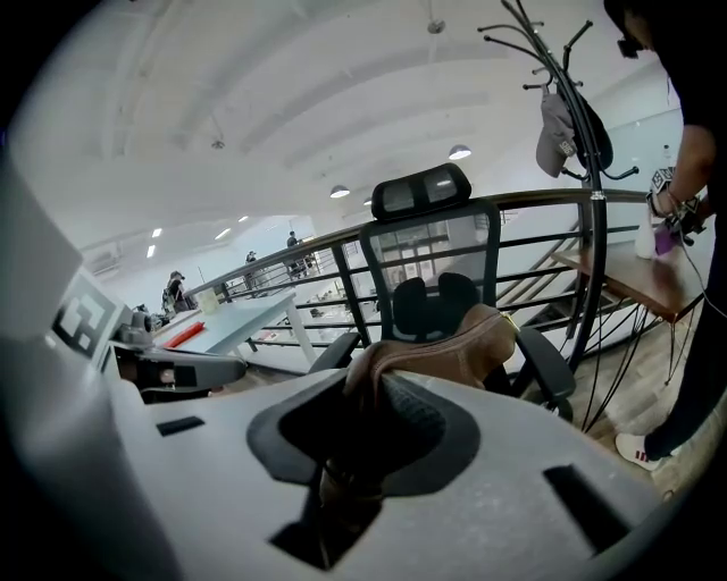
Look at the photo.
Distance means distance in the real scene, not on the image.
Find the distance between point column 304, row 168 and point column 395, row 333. 4.76 meters
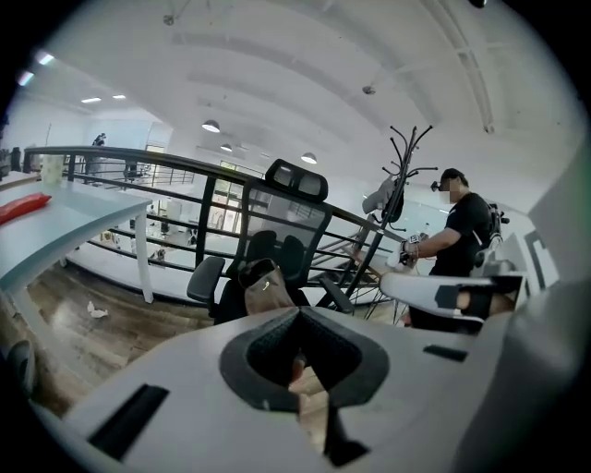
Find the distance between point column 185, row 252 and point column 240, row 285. 0.60 meters
